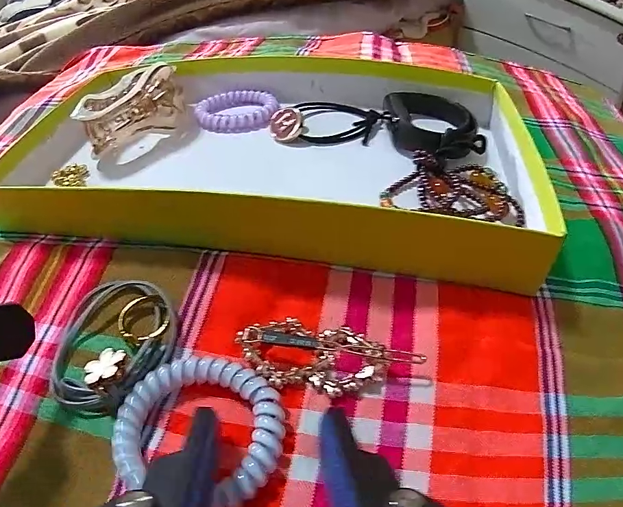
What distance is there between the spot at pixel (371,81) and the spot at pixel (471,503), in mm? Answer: 237 mm
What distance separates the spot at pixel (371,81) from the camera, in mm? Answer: I'd say 254 mm.
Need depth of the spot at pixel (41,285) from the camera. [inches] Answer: The depth is 6 in.
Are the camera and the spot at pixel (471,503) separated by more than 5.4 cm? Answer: yes
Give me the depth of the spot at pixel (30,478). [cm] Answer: 10 cm, roughly.
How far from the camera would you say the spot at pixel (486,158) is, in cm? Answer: I'd estimate 23 cm.
